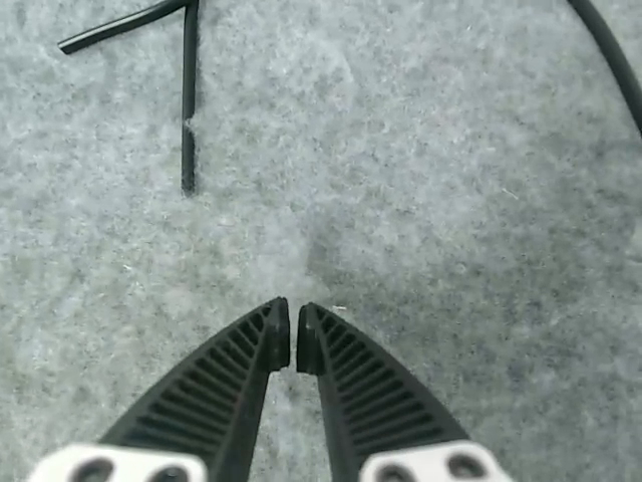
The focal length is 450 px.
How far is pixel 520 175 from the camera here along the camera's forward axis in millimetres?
152

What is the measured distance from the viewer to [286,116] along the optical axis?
0.16m

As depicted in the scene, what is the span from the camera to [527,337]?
141mm

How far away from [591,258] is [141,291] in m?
0.15

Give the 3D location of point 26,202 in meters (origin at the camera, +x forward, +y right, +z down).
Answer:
(0.162, -0.108, -0.014)

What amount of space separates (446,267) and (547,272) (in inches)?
1.24

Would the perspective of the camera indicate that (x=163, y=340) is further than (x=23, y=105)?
No

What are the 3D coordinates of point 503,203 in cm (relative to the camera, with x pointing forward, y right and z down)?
(15.1, 5.7, -1.3)

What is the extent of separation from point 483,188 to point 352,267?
5.1 cm

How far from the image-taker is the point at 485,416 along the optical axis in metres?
0.14

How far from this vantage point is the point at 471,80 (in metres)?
0.16

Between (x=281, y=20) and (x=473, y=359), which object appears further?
(x=281, y=20)

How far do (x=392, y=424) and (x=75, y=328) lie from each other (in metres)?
0.12

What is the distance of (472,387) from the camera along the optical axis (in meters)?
0.14

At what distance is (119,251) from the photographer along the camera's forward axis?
15.6cm

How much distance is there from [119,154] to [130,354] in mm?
71

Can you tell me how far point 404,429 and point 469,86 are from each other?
123mm

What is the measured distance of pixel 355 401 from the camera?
0.09 meters

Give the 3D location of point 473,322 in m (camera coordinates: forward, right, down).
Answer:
(0.143, 0.045, 0.026)

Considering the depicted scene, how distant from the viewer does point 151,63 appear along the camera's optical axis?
0.555ft

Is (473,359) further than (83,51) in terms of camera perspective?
No
